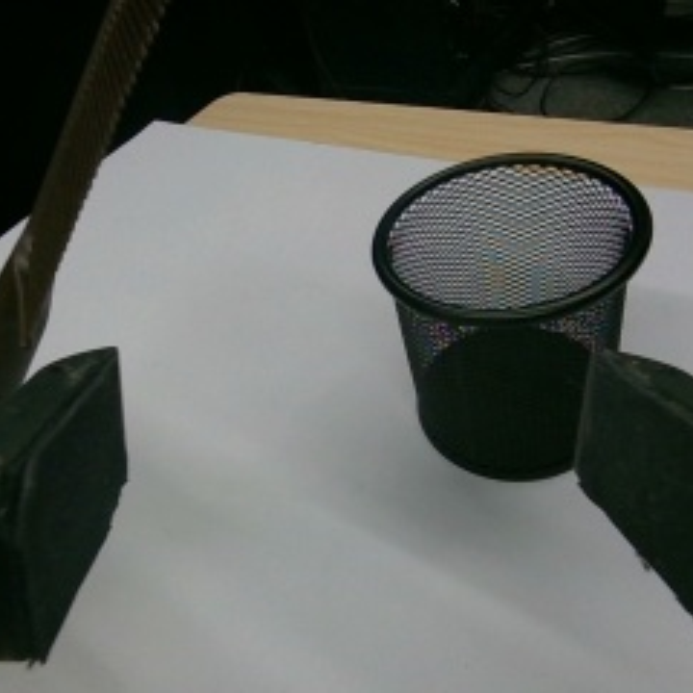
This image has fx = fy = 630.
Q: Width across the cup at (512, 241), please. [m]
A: About 0.085 m.
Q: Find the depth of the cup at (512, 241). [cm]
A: Its depth is about 25.6 cm.
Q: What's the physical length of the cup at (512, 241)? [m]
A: Looks like 0.124 m.
